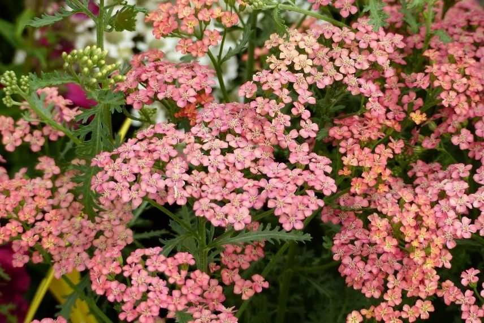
I need the length of the light pink flower cluster near (222, 166).

0.079 metres

Width of the green stem near (312, 15) please.

0.002 metres

Calculate the distance from the serrated leaf near (264, 236) to the green flower bud cluster near (92, 66).

0.084 metres

What size is the green flower bud cluster near (92, 66) along its longest edge?

0.023 metres

